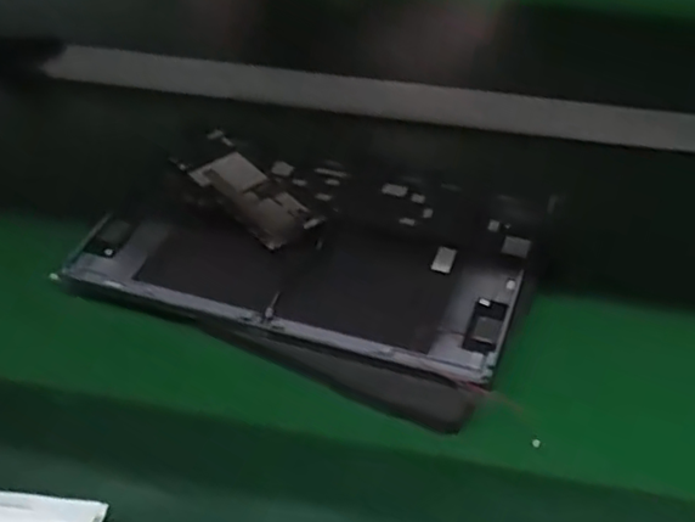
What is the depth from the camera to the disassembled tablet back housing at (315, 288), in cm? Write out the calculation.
Edge pixels: (106, 215), (514, 316)
True span across the view ~ 25.6 cm
Span in pixels = sqrt((514 - 106)**2 + (316 - 215)**2) = 420 px
Focal length ~ 790 px
Distance = focal length * true span / span in pixels = 790 * 25.6 / 420 = 48.2 cm
